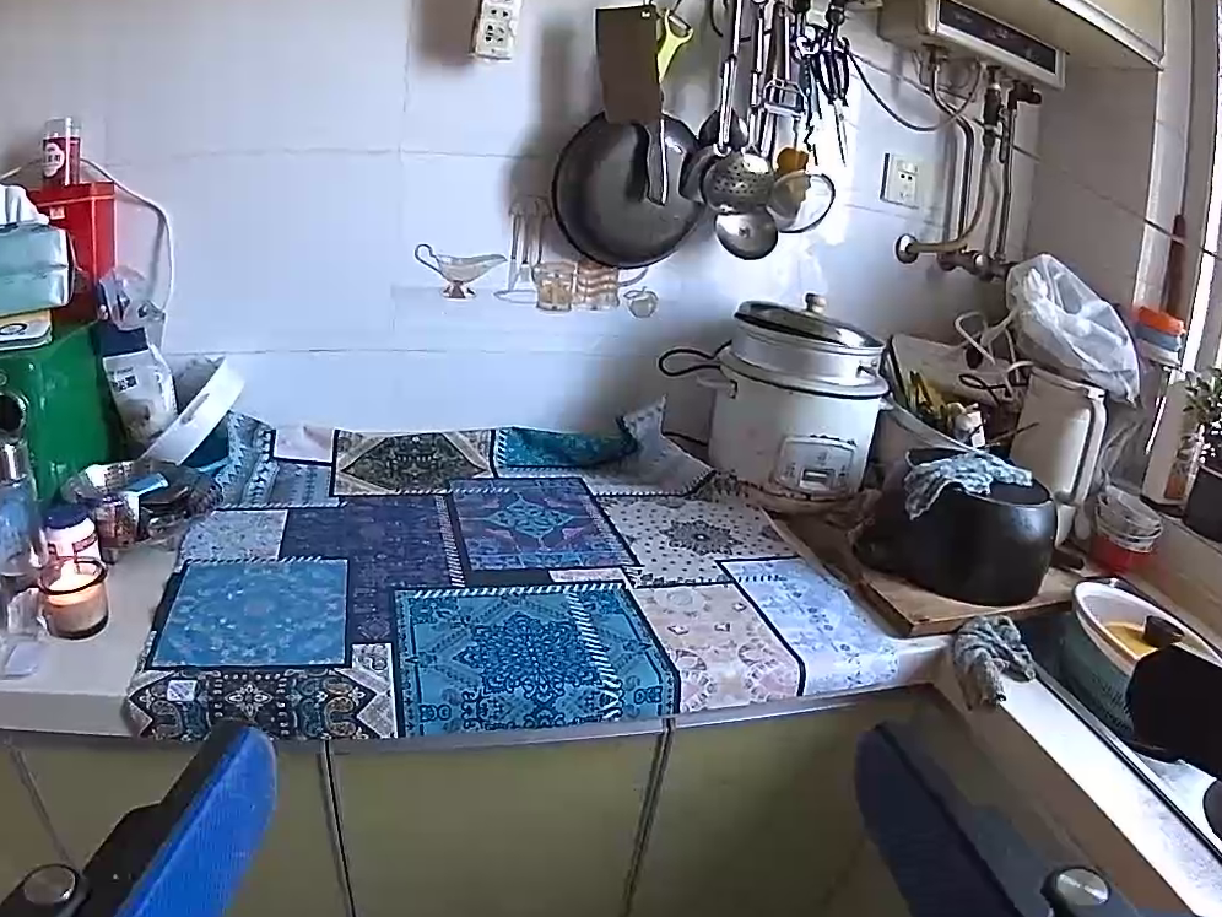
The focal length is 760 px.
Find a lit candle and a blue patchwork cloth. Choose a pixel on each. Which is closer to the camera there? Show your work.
Lit candle: pixel (77, 597), depth ≈ 62.3 cm
Blue patchwork cloth: pixel (466, 613), depth ≈ 76.6 cm
Compare the depths: 62.3 < 76.6
Closer to the camera: lit candle
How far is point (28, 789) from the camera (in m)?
0.606
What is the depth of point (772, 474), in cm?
102.7
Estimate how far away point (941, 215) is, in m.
1.163
